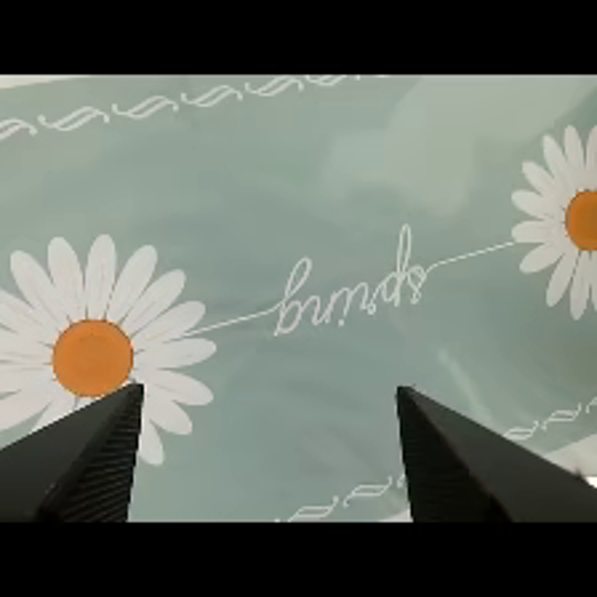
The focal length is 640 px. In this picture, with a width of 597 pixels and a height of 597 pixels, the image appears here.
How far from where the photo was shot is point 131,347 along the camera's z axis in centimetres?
31.9

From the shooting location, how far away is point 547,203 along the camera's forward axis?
399mm

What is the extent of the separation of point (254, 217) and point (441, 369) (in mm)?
141

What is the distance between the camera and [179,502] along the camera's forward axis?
326 mm

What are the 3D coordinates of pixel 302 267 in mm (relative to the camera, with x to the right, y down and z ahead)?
(13, -22, 348)

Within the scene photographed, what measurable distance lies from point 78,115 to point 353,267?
163 mm

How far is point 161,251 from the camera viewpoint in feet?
1.063

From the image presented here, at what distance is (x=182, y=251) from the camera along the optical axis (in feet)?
1.073

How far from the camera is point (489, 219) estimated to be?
1.266 ft

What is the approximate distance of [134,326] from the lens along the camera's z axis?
0.320 meters

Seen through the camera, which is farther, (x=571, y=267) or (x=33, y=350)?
(x=571, y=267)

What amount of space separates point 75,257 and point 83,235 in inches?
0.44

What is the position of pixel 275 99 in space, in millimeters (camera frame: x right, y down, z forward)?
(-1, -112, 343)

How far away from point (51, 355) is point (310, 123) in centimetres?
18.2

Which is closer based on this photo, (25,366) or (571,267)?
(25,366)

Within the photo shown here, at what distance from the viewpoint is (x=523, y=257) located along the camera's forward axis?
39.3 cm

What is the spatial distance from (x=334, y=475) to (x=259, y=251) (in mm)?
130

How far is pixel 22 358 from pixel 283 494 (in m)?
0.151

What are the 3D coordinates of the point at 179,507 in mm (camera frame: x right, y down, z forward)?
(-50, 101, 326)

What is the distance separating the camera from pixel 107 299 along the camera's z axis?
0.316 m
